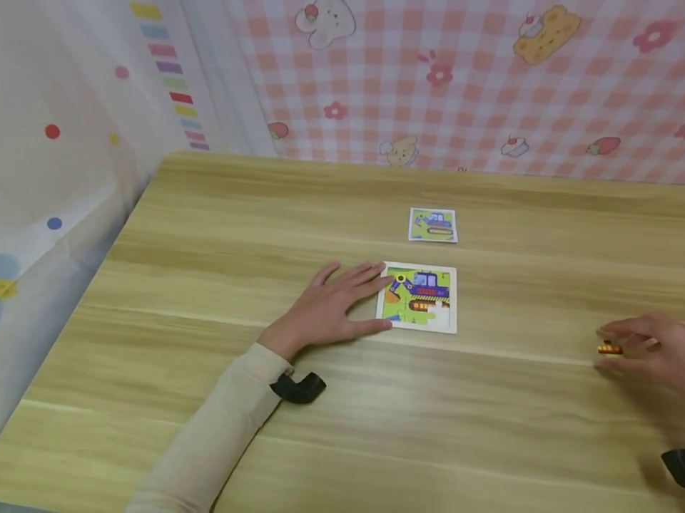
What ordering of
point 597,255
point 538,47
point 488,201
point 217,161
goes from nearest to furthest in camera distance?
point 538,47
point 597,255
point 488,201
point 217,161

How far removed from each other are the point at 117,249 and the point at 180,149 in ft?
0.79

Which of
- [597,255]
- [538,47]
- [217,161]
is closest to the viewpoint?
[538,47]

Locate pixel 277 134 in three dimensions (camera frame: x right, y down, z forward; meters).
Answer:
(-0.109, -0.230, 0.604)

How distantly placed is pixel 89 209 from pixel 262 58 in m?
0.35

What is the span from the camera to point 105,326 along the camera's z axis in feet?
1.64

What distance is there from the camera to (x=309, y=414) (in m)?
0.42

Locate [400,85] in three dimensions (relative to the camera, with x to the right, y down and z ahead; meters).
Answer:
(0.083, -0.270, 0.506)

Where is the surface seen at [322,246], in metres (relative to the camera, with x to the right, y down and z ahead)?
(-0.032, -0.016, 0.560)

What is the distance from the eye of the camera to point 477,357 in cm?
45.8

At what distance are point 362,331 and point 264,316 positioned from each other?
144 mm

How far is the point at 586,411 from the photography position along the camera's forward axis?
1.353 feet

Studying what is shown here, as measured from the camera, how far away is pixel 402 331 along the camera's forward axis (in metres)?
0.47

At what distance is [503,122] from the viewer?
1.719 ft

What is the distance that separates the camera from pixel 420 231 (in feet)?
1.85

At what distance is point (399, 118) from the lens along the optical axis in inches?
21.86

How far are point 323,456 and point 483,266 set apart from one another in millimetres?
347

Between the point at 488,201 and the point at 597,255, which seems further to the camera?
the point at 488,201

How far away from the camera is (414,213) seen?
584 mm

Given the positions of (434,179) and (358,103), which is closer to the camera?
(358,103)

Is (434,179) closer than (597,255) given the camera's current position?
No

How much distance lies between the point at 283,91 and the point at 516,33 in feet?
1.03

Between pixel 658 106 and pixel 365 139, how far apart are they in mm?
408
